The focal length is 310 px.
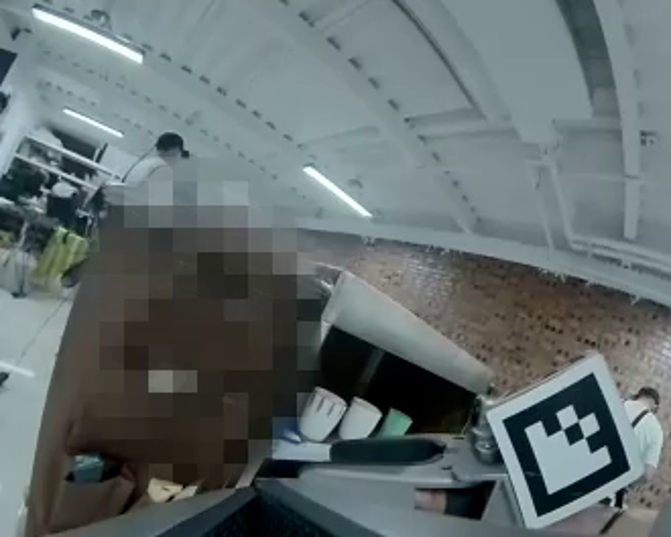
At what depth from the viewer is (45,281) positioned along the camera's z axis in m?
2.190

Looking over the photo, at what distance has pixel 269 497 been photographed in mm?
84

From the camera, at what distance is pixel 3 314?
1354 mm

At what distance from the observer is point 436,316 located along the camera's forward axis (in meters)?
3.527

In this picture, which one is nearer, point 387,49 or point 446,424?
point 446,424

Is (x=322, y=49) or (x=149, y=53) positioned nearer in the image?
(x=322, y=49)

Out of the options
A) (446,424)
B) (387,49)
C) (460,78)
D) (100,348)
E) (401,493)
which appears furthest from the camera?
(387,49)

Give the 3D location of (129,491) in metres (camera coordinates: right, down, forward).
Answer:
(-0.270, 0.308, 0.286)

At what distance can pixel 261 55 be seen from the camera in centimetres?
245.5

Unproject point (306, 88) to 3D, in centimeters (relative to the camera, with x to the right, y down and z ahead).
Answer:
(-19.8, -167.9, 274.8)

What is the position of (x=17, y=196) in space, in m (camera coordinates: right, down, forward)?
(-4.265, -1.263, 2.823)

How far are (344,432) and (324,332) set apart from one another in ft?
1.118

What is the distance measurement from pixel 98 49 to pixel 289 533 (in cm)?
448.9

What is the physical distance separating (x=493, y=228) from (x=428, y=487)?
12.954ft

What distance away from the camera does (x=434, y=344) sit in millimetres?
617

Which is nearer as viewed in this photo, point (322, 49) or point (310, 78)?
point (322, 49)

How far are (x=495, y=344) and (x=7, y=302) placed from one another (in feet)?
14.775

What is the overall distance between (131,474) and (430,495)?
0.397m

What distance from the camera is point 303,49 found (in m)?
2.045

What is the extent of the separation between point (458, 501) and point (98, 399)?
342mm

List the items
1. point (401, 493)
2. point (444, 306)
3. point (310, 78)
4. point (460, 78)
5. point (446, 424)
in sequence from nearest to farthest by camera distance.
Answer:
1. point (401, 493)
2. point (446, 424)
3. point (460, 78)
4. point (310, 78)
5. point (444, 306)

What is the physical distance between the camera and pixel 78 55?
2.691 metres

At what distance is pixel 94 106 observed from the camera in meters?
3.516
